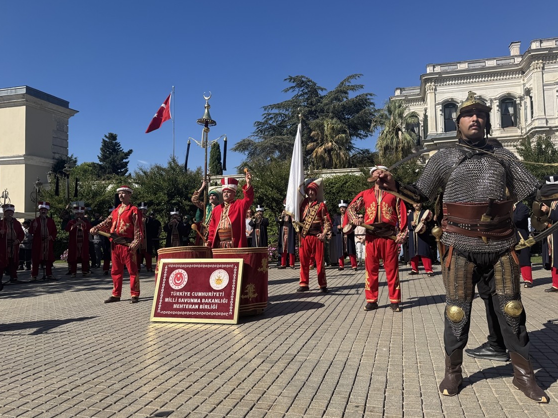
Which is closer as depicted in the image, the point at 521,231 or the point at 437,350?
the point at 437,350

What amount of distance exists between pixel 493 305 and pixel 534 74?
4711 cm

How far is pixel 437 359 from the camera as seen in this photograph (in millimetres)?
4508

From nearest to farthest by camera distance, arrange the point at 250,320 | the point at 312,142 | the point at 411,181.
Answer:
the point at 250,320
the point at 411,181
the point at 312,142

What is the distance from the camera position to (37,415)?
3212mm

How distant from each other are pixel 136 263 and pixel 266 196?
1142 centimetres

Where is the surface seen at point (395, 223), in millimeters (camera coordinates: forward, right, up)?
(7080, 1779, -222)

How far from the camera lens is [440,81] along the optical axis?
4817cm

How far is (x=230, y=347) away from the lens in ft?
16.7

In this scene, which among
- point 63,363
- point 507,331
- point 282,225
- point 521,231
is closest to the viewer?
point 507,331

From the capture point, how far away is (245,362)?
4.47m

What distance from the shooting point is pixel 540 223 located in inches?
156

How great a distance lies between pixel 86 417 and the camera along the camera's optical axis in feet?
10.4

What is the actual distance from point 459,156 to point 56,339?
16.7 ft

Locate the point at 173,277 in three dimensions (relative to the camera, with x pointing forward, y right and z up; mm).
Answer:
(6799, -1567, -1022)

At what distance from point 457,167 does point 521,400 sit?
1820 mm

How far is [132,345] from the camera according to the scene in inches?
206

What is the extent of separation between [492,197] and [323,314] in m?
3.93

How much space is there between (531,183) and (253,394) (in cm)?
275

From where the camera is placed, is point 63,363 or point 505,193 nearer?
point 505,193

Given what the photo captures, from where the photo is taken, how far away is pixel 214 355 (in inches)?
188

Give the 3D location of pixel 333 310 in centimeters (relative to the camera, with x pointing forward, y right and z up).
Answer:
(737, 87, -163)

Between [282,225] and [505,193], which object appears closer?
[505,193]
